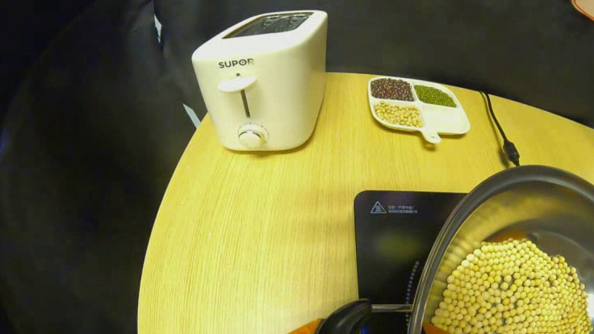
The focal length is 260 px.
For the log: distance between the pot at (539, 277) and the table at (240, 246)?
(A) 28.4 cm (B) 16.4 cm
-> (A) 28.4 cm
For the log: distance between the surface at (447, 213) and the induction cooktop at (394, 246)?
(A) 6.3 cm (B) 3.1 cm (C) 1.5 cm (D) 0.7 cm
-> (A) 6.3 cm
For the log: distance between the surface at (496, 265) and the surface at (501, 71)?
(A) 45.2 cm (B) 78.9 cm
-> (A) 45.2 cm
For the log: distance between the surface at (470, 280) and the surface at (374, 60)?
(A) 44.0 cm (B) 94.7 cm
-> (A) 44.0 cm
